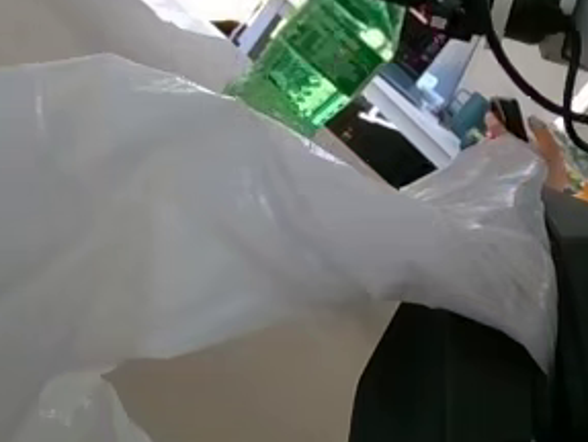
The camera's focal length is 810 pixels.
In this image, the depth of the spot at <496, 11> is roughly 16.6in.
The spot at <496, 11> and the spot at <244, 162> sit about 14.9in from each other.
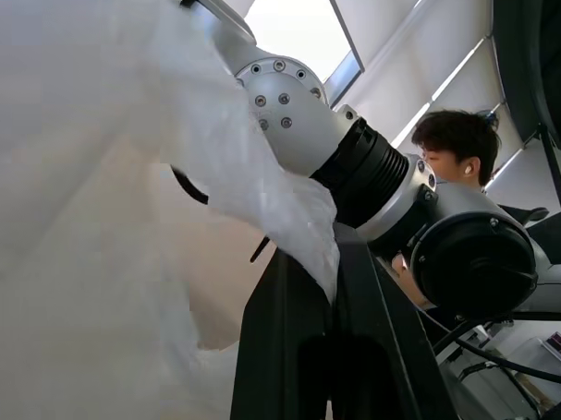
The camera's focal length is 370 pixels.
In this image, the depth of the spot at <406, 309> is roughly 2.5in.
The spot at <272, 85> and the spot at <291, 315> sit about 6.0in from each other.
